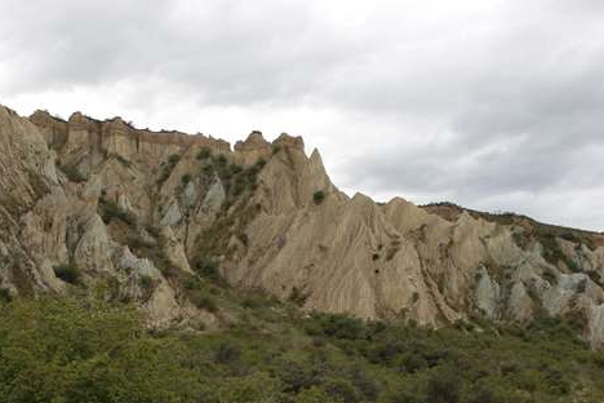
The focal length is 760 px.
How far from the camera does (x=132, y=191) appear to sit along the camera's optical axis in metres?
59.2

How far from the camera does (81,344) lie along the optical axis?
34.6 feet

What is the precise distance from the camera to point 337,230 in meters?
53.2

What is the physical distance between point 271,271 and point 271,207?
802 cm

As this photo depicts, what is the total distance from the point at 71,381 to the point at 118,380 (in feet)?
1.95

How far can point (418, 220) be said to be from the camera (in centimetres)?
6137

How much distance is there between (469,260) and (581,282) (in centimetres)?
854

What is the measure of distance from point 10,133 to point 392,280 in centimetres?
2583

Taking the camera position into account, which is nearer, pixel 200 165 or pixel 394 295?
pixel 394 295

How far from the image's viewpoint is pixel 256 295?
49.8m

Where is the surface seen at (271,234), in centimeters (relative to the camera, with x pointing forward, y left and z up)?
(5518, 221, -241)

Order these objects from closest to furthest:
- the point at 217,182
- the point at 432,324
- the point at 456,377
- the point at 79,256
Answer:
the point at 456,377, the point at 79,256, the point at 432,324, the point at 217,182

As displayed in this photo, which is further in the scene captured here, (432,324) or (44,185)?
(432,324)

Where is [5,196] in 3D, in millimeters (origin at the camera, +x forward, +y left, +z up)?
(33897, 13274, 193)

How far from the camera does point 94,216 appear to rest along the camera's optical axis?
126 ft

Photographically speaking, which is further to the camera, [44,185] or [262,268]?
[262,268]

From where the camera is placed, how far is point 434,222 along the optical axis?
6103 cm

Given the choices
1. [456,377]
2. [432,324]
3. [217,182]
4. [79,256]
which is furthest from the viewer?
[217,182]

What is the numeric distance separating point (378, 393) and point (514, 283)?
37293 mm

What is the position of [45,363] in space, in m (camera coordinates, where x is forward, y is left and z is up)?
(9.83, 3.36, -2.13)

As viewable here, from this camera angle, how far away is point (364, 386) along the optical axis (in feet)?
75.5

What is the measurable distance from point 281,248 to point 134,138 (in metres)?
20.0

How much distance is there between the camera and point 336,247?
52.2 meters
